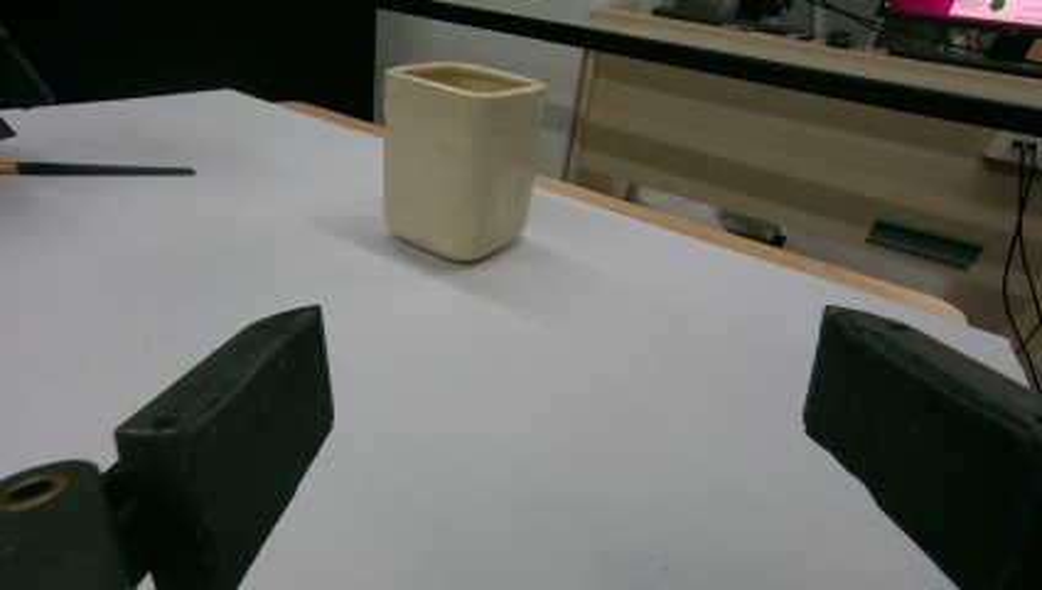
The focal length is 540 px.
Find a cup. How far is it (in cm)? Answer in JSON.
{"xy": [460, 161], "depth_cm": 30.1}
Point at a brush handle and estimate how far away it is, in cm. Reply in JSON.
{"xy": [99, 168], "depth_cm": 39.6}
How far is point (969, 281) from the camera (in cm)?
118.3
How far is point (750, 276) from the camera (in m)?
0.383
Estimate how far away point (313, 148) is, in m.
0.508
